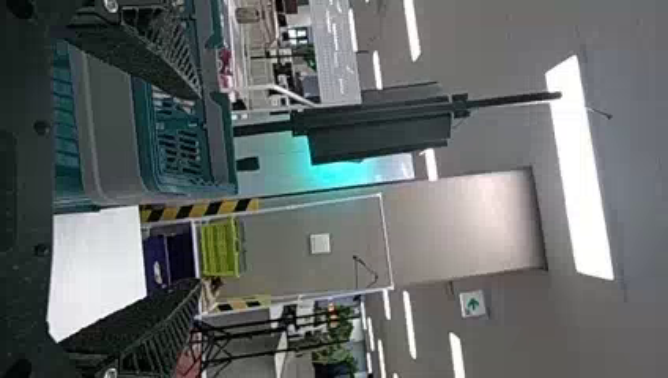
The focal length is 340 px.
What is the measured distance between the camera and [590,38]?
6.103 feet

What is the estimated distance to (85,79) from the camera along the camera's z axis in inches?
10.62

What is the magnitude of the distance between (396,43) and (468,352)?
446.9 cm

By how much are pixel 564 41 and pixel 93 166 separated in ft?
8.293

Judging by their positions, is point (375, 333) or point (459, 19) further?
point (375, 333)

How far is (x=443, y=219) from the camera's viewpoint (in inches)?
92.63

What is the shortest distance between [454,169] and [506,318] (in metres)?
1.542

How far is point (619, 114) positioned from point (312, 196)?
1.775 metres

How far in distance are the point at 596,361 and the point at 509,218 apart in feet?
3.152

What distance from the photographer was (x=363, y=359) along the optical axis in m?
6.423

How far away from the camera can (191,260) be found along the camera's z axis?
2.003 m

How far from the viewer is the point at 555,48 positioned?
7.028ft

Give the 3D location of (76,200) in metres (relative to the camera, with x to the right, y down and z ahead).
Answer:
(-0.245, 0.012, 0.316)

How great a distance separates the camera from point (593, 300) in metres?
1.992

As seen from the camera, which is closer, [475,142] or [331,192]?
[331,192]

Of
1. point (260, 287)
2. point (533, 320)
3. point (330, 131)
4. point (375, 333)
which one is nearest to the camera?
point (330, 131)

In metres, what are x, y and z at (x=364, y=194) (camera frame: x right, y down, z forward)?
(0.177, 0.048, 2.380)

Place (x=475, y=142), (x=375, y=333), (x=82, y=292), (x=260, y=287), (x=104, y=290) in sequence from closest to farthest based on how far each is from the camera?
(x=82, y=292)
(x=104, y=290)
(x=260, y=287)
(x=475, y=142)
(x=375, y=333)

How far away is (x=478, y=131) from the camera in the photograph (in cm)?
315.4

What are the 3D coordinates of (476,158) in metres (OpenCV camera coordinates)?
(1.291, -0.275, 3.208)

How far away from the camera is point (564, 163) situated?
1.957 metres

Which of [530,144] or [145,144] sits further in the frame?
[530,144]

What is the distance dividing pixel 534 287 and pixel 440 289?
6.619 feet
